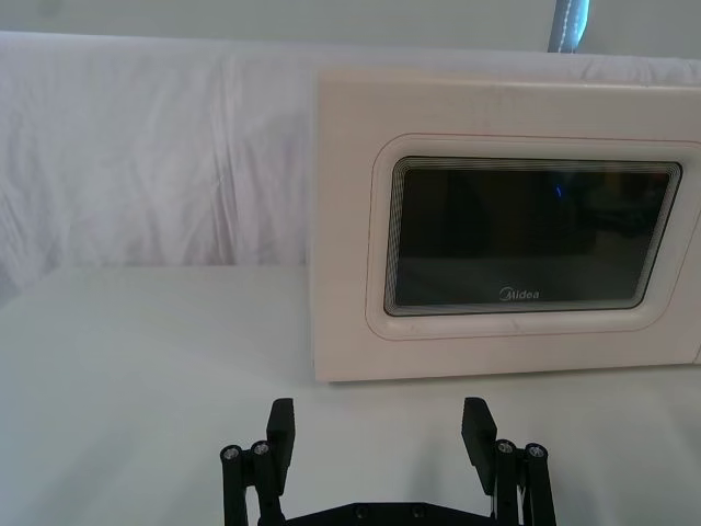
Operator: From the camera, how far is the spot at pixel (20, 61) (centimetres)?
Robot: 57 centimetres
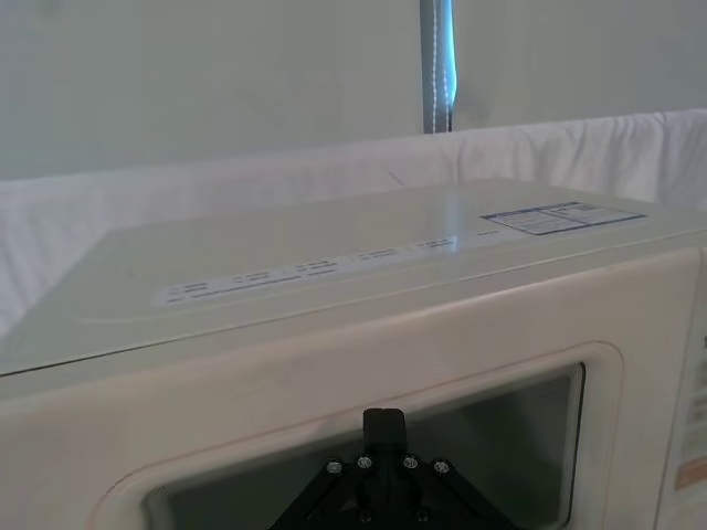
Operator: From the camera, how far is the spot at pixel (29, 154) (centimetres)?
Robot: 65 centimetres
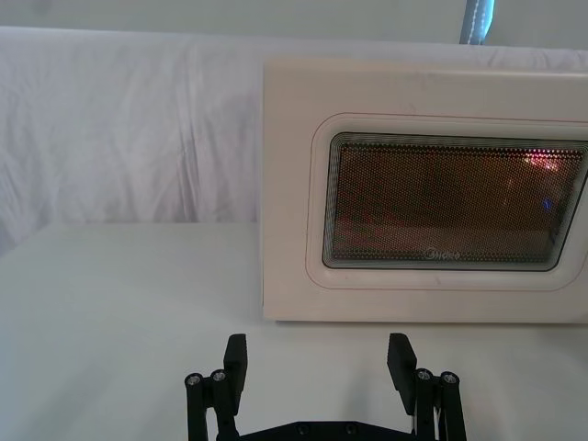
Operator: From the camera, how far is the spot at pixel (213, 83) (centimetres)?
Robot: 61 centimetres
